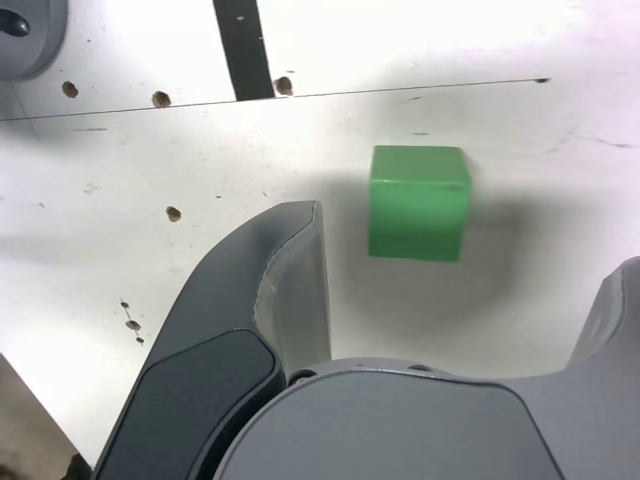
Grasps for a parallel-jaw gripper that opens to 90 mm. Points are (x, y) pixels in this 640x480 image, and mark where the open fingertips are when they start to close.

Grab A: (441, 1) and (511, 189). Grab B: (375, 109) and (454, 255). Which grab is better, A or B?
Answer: B

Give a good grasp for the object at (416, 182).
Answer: [[349, 187], [481, 195]]

